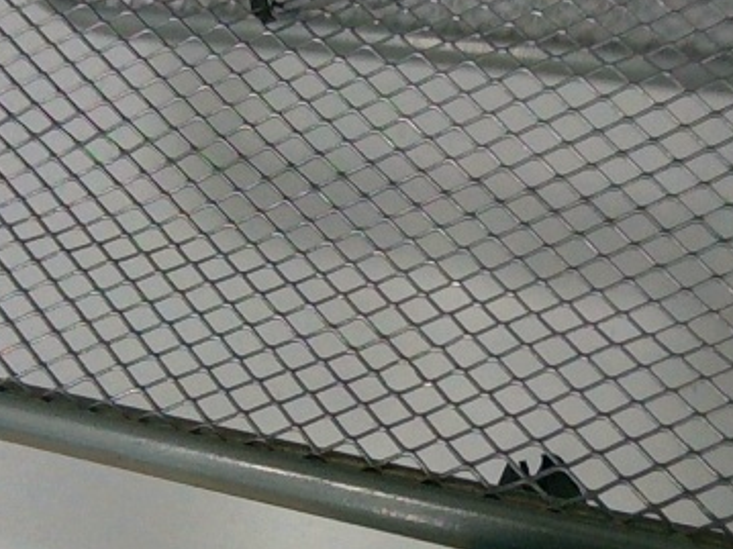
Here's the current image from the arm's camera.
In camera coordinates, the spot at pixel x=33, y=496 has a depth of 20 centimetres.
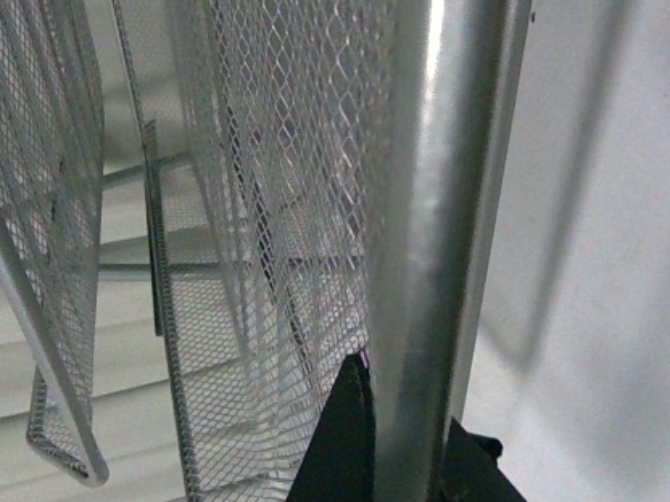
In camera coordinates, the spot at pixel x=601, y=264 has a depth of 16 centimetres.
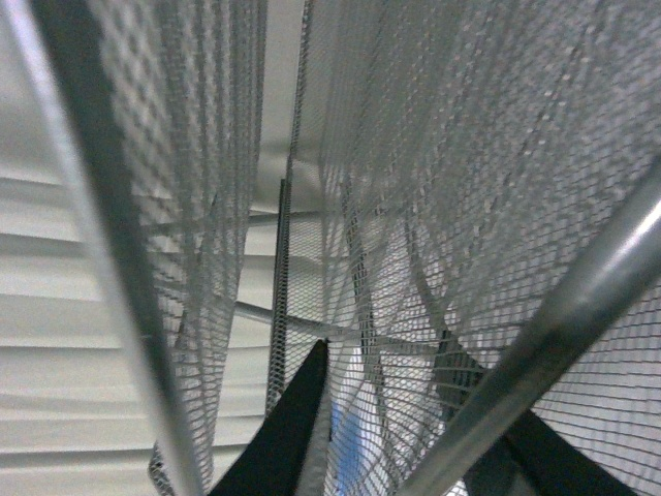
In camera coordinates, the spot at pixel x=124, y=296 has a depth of 8 centimetres.
